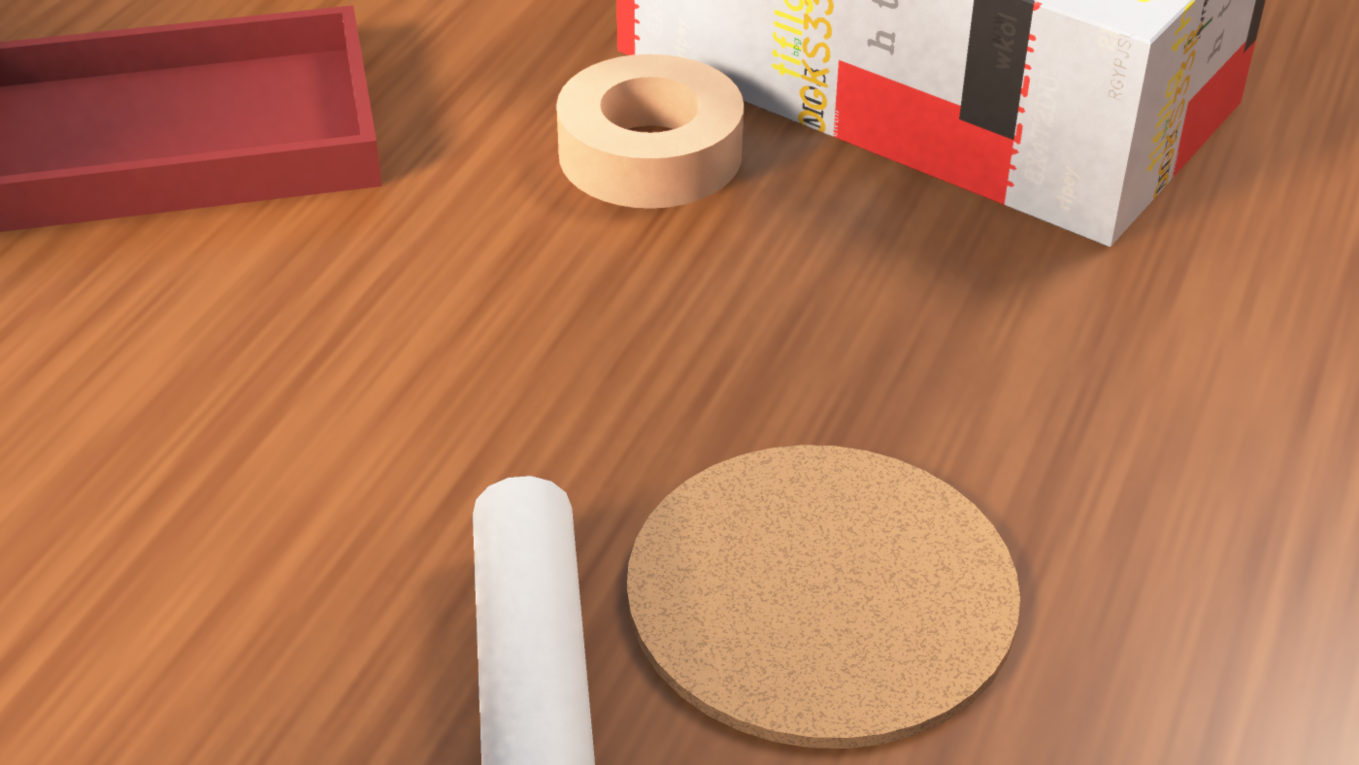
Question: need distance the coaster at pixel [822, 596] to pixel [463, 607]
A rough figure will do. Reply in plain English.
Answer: ~0.09 m

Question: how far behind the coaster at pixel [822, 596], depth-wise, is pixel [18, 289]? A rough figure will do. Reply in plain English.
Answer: Around 0.09 m deeper.

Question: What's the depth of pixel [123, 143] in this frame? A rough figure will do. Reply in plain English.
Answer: Roughly 0.62 m.

